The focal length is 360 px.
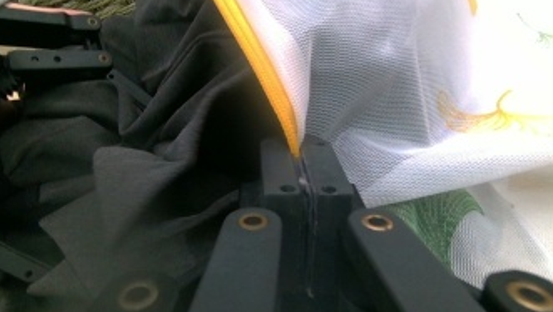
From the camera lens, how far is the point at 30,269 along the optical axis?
0.434 ft

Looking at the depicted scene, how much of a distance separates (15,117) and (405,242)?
183 millimetres

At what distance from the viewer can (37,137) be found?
6.60 inches

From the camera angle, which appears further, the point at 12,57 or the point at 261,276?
the point at 12,57

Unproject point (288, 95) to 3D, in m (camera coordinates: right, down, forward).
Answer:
(0.003, -0.016, 0.098)

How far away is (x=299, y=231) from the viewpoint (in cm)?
8.2

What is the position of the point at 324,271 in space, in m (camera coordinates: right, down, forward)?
(0.011, 0.026, 0.082)

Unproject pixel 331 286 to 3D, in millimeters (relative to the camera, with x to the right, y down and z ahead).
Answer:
(12, 29, 83)

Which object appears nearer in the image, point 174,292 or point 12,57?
point 174,292

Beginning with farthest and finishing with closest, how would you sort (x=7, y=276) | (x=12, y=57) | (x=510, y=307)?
(x=12, y=57), (x=7, y=276), (x=510, y=307)

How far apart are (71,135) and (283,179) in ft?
0.435

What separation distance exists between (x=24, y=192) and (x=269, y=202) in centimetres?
14.3

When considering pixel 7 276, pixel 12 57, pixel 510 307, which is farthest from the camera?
pixel 12 57

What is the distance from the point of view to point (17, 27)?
0.166m

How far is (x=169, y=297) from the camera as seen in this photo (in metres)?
0.055

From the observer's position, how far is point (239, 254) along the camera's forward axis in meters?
0.063

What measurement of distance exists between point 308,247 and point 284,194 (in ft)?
0.046

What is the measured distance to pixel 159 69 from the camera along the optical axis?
0.605ft

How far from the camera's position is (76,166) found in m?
0.169

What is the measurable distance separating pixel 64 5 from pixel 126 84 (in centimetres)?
15.8

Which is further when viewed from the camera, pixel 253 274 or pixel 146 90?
pixel 146 90

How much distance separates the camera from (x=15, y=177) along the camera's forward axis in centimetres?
16.2
